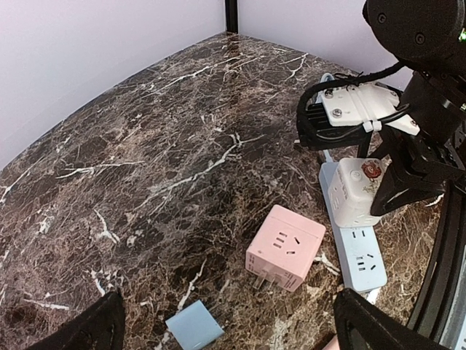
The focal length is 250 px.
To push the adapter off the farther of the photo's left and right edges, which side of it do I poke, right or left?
right
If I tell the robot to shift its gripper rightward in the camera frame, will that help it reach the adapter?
yes
